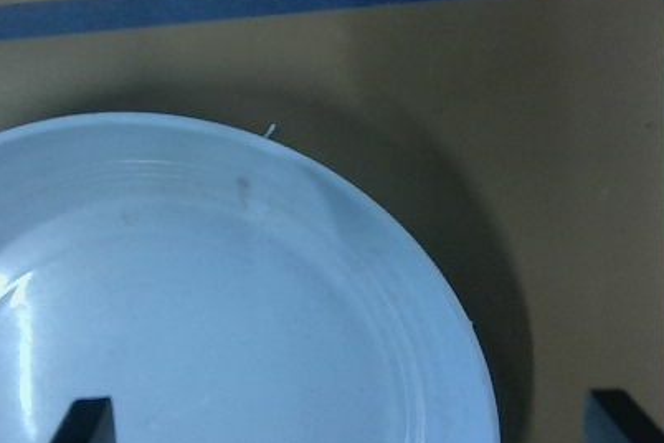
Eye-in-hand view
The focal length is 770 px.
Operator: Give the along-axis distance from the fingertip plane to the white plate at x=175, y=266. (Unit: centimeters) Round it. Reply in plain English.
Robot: The axial distance from the jaws to the white plate at x=175, y=266 is 7 cm.
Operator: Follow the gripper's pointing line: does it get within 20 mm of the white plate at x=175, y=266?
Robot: no
